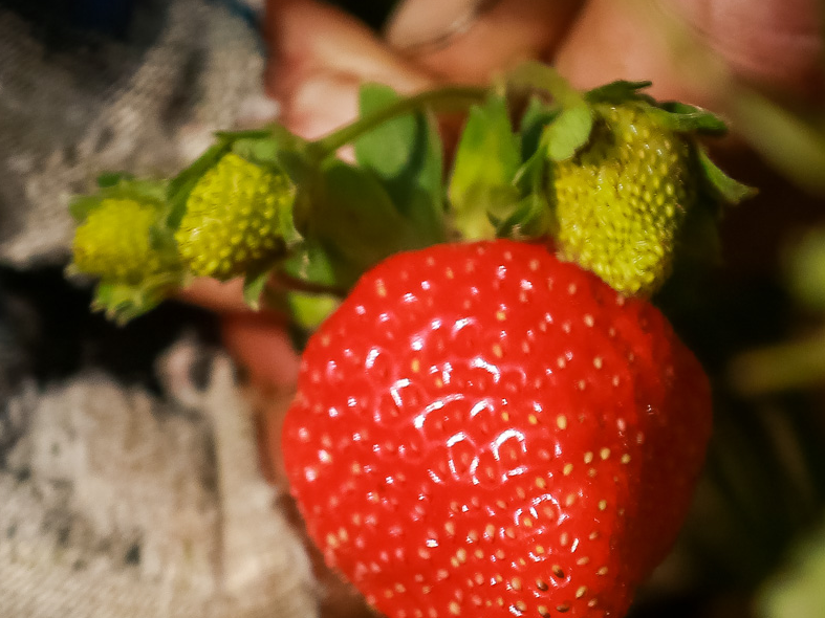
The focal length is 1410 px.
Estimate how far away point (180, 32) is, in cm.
14.7
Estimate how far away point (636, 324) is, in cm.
11.5
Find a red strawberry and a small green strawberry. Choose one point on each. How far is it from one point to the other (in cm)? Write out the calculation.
Red strawberry: at (497, 451), depth ≈ 11.1 cm
Small green strawberry: at (626, 196), depth ≈ 11.0 cm
Offset across the image ≈ 2.2 cm
Depth offset = 11.1 − 11.0 = 0.1 cm
Straight-line distance = √(offset across the image² + depth offset²) = √(2.2² + 0.1²) = 2.2 cm
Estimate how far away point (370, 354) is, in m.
0.12
